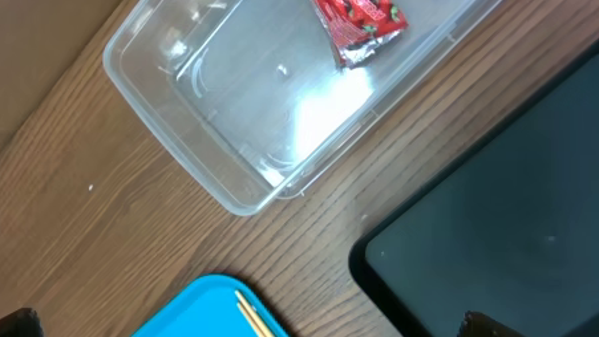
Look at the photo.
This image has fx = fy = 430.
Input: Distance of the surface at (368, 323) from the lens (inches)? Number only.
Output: 15.8
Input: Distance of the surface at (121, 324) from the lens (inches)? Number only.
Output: 17.9
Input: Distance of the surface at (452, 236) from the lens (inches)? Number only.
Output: 15.2
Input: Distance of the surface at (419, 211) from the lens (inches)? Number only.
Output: 15.4
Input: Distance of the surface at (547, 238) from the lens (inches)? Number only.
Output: 14.7
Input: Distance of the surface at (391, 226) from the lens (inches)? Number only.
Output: 15.6
